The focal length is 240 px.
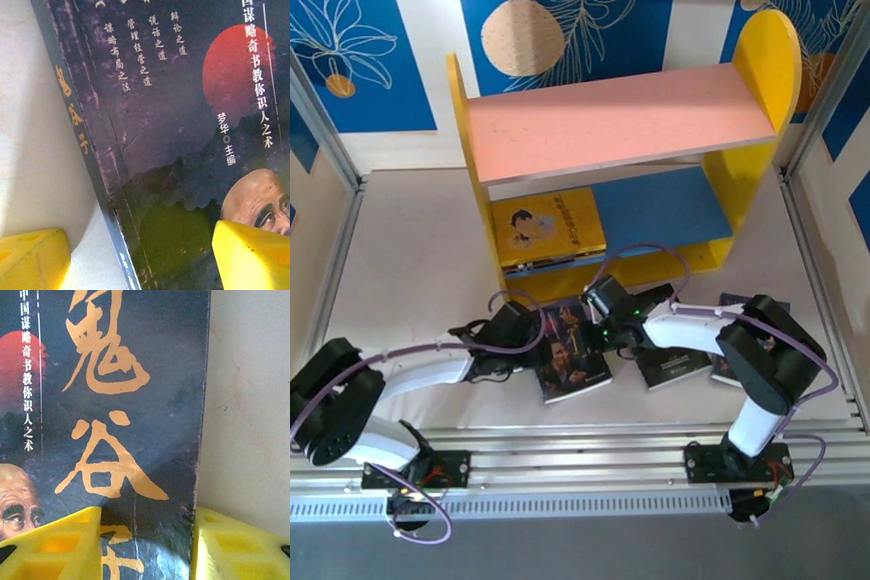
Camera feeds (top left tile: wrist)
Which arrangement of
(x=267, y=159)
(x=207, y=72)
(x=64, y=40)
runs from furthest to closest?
(x=267, y=159), (x=207, y=72), (x=64, y=40)

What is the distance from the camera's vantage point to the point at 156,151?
81 millimetres

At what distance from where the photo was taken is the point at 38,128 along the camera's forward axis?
0.073 metres

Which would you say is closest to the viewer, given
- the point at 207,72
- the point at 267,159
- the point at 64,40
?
the point at 64,40

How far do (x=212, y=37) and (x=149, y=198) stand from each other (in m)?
0.061

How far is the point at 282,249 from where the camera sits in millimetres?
72

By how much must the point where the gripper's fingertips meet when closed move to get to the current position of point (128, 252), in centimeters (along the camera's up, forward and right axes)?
(-0.3, -1.2, -0.3)

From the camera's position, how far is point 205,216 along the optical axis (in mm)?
95

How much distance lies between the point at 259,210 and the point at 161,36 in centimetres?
8.6

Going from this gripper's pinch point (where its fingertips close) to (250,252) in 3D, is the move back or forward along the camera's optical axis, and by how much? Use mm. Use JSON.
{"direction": "back", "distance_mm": 26}

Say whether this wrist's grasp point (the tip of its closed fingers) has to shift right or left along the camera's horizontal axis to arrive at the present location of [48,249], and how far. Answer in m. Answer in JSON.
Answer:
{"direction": "left", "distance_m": 0.028}

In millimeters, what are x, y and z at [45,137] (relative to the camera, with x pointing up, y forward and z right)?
(3, 74, -32)

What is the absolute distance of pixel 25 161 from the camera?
0.239 ft

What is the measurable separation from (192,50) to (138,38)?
0.067 feet

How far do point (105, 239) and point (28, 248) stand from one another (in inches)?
1.11

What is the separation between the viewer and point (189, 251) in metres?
0.094

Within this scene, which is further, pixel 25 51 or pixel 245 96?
pixel 245 96

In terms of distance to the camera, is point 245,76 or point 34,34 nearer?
point 34,34

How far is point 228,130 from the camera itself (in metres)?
0.094

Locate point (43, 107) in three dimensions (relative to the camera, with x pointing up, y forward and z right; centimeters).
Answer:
(1.2, 7.3, -3.2)

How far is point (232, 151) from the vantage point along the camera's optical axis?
3.80 inches

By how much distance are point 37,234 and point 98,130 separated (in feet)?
0.135

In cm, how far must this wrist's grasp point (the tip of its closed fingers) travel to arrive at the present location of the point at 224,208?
3.7

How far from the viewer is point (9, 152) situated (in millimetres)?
71

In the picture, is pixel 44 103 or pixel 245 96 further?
pixel 245 96

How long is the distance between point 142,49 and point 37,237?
0.225 ft

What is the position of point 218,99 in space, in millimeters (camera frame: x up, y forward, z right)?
(17, 90, 27)
